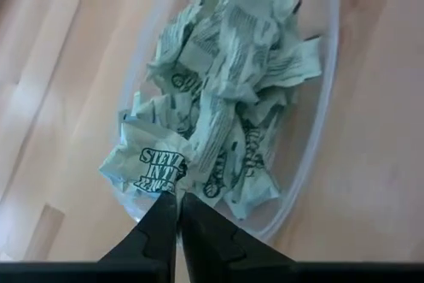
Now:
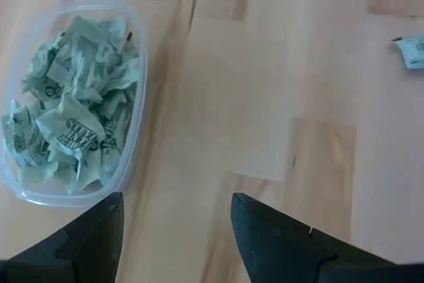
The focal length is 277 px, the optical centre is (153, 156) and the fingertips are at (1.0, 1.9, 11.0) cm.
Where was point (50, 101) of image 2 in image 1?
[179, 95]
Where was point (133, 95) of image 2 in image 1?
[297, 95]
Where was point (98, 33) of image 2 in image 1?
[257, 1]
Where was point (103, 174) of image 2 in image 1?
[243, 204]
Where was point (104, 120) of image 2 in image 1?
[247, 127]
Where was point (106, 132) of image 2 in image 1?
[249, 145]
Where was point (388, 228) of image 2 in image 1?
out of view
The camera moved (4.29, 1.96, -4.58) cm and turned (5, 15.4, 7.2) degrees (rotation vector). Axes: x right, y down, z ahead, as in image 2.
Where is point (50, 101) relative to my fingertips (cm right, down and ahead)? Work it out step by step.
Match in image 1: (179, 95)
Lens distortion: small
Corrected for the turn = (179, 95) rotated by (-5, -15.4, -7.2) degrees = (98, 121)
Parallax in x = 98 − 50 = 48 px
Pixels from centre = 98 − 153 = -55 px
Depth = (focal length × move right − pixels from centre × move ahead) ÷ parallax = (277 × 4.29 − (-55) × (-4.58)) ÷ 48 = (1188.33 − 251.9) ÷ 48 = 936.43 ÷ 48 = 19.5 cm
Right of the camera = (x − centre x) × depth ÷ focal length = (50 − 153) × 19.5 ÷ 277 = -7.3 cm
Down from the camera = (y − centre y) × depth ÷ focal length = (101 − 156) × 19.5 ÷ 277 = -3.9 cm
Offset = (right, down, depth) − fingertips = (-7.3, -3.9, 19.5) − (1.0, 1.9, 11.0) = (-8.3, -5.8, 8.5) cm
Between the fingers? no
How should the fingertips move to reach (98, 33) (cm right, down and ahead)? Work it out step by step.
Match in image 1: (257, 1)
Lens distortion: small
Corrected for the turn = (257, 1) rotated by (-5, -15.4, -7.2) degrees = (159, 32)
Parallax in x = 159 − 98 = 61 px
Pixels from centre = 159 − 153 = 6 px
Depth = (focal length × move right − pixels from centre × move ahead) ÷ parallax = (277 × 4.29 − 6 × (-4.58)) ÷ 61 = (1188.33 − (-27.48)) ÷ 61 = 1215.81 ÷ 61 = 19.9 cm
Right of the camera = (x − centre x) × depth ÷ focal length = (98 − 153) × 19.9 ÷ 277 = -4.0 cm
Down from the camera = (y − centre y) × depth ÷ focal length = (33 − 156) × 19.9 ÷ 277 = -8.8 cm
Offset = (right, down, depth) − fingertips = (-4.0, -8.8, 19.9) − (1.0, 1.9, 11.0) = (-5.0, -10.7, 8.9) cm
Between the fingers? no
